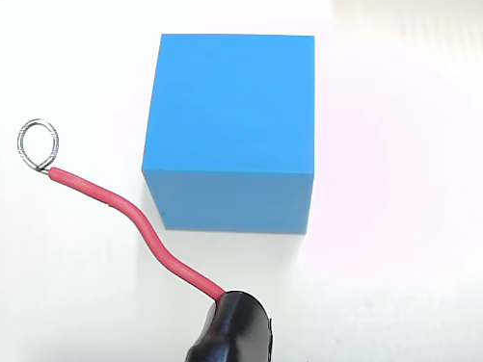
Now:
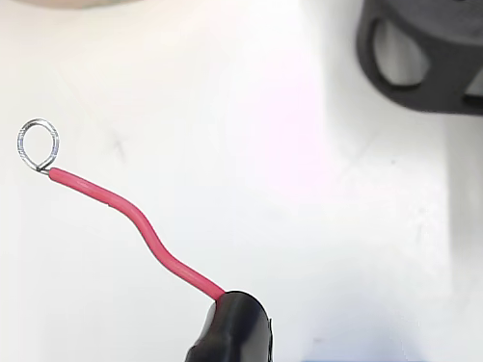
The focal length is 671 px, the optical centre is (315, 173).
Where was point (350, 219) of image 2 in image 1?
[228, 3]
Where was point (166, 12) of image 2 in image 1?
out of view
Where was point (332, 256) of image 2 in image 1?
[209, 30]
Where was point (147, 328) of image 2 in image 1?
[35, 96]
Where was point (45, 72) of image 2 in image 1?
out of view
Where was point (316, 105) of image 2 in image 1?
out of view
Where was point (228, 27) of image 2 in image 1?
out of view
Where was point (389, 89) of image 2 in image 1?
out of view
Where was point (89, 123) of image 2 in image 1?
out of view
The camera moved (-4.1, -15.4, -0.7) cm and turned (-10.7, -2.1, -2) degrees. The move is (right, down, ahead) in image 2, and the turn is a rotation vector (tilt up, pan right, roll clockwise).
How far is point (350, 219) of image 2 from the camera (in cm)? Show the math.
Same point in image 1: (228, 3)
Lens distortion: too large to triangulate
Estimated depth ~ 28.7 cm
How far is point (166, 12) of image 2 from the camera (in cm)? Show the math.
Same point in image 1: out of view, so can't triangulate
Estimated depth ~ 30.9 cm
